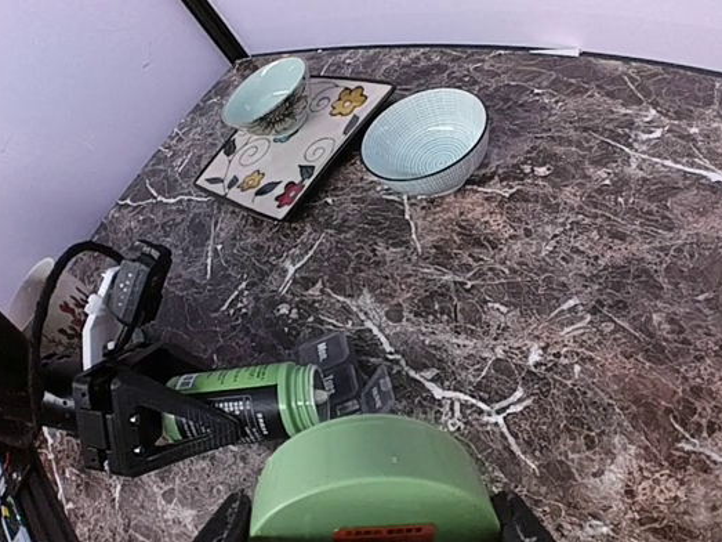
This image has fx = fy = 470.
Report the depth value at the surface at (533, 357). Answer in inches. 11.7 inches
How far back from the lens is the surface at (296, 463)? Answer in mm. 78 millimeters
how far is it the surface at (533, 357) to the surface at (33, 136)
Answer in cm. 77.9 centimeters
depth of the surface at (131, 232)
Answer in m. 0.644 meters
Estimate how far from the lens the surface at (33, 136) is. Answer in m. 0.625 meters
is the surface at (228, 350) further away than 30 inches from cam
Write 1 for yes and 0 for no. 0
